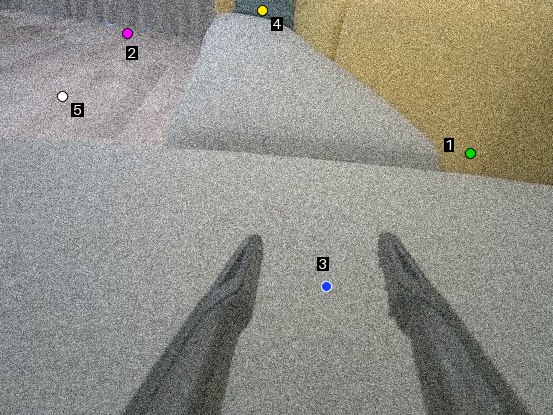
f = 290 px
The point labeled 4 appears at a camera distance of 2.3 metres.
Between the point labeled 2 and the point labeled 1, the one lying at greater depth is the point labeled 2.
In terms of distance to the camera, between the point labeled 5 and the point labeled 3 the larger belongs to the point labeled 5.
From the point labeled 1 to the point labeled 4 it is 2.3 metres.
